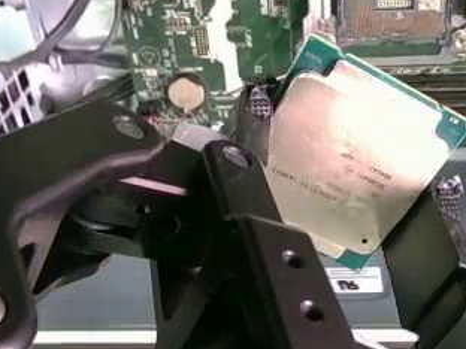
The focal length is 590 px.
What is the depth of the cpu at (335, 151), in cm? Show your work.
True span ≈ 4.3 cm
Edge pixels: (270, 115), (416, 197)
Apparent span = √((416 - 270)² + (197 - 115)²) = 167 px
Depth = focal length · true span / apparent span = 590 · 4.3 / 167 = 15.2 cm
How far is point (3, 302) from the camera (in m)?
0.065
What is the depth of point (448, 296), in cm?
12.8
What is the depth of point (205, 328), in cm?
9.5
